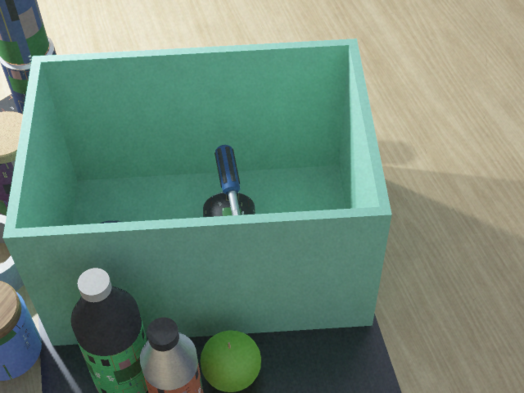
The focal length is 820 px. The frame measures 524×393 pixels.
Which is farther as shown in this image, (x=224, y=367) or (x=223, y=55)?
(x=223, y=55)

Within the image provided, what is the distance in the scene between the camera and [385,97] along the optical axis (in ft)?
4.00

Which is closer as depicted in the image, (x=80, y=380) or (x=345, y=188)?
(x=80, y=380)

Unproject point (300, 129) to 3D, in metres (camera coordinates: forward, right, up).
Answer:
(1.073, 0.050, 0.087)

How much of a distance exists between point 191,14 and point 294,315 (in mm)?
606

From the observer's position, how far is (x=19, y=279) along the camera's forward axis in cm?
101.6

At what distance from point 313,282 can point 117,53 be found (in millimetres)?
350

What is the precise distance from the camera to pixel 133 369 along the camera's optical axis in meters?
0.86

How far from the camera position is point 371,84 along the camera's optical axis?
1238 millimetres

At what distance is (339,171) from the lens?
1.13m

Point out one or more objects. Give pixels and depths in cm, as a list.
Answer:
- bottle (109, 334): 80.3 cm

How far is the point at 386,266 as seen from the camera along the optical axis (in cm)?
103.7

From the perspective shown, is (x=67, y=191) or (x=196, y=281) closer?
(x=196, y=281)

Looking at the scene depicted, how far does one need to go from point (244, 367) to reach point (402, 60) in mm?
592

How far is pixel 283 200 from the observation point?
1098 millimetres

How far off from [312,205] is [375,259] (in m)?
0.23

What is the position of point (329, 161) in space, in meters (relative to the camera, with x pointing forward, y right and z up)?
(1.127, 0.092, 0.048)

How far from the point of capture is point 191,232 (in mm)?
813
